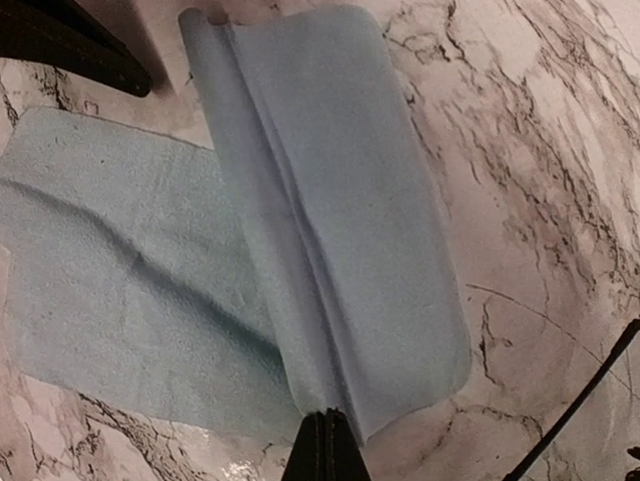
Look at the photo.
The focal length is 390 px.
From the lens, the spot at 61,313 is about 10.9 centimeters away.
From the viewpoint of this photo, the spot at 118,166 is 11.2 centimeters away.
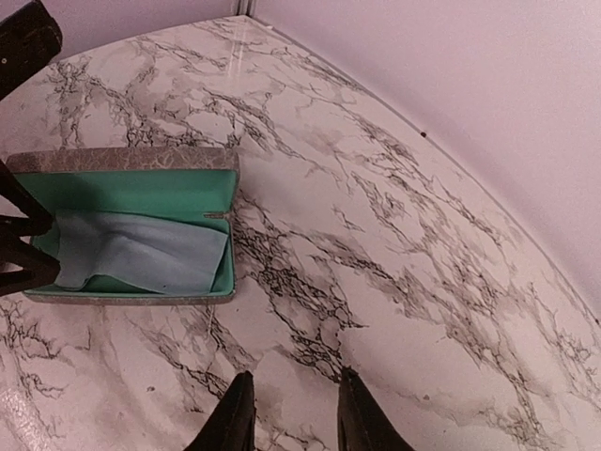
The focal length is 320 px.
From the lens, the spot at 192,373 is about 19.0 centimeters away.
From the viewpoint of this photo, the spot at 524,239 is 35.3 centimeters away.
